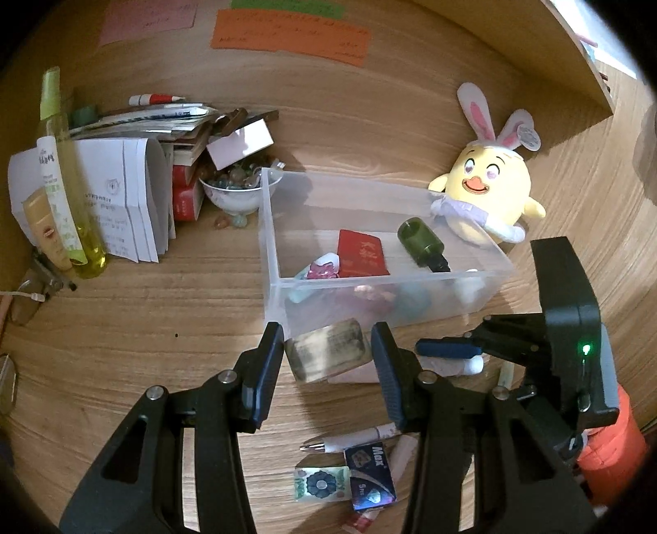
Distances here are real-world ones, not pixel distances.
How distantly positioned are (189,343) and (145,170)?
146 millimetres

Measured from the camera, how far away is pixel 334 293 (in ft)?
0.524

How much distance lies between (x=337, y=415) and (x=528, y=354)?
14.9 cm

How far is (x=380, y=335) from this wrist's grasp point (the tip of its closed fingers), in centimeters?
3.3

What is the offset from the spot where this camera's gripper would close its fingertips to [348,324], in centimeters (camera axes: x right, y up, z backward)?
(1.0, 0.5, 0.7)

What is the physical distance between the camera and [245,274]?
0.796 ft

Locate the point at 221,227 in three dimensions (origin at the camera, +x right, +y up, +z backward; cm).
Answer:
(-12.9, 4.6, -28.2)

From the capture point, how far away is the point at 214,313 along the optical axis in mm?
202

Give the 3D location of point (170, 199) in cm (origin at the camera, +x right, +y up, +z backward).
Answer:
(-16.9, 7.0, -22.6)

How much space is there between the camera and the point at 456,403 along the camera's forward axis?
0.063 meters

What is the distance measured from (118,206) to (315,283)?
199 mm

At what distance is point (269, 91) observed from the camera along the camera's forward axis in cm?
27.2

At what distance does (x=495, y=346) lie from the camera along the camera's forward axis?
0.539 feet

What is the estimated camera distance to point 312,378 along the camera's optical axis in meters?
0.107

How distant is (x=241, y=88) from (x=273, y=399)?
0.352m

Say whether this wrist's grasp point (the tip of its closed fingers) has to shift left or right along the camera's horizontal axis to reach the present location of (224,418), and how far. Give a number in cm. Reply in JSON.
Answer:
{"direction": "left", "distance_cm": 3.0}

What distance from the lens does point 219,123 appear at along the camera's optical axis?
260 mm

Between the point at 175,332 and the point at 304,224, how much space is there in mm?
196

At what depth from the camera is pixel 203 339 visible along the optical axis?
0.592 ft

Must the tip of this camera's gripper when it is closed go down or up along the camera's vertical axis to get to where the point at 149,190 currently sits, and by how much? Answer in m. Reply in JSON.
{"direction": "up", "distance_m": 0.100}

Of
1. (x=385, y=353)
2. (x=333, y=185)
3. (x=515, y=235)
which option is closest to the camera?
(x=385, y=353)

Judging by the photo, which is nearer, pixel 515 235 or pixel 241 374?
pixel 241 374

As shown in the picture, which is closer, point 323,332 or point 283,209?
point 323,332

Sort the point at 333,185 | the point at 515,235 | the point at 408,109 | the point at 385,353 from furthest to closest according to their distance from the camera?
the point at 408,109 → the point at 515,235 → the point at 333,185 → the point at 385,353

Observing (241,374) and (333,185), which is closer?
(241,374)

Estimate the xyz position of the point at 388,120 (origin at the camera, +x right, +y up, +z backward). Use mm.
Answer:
(93, 225, -338)

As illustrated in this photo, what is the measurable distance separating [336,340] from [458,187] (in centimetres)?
35.5
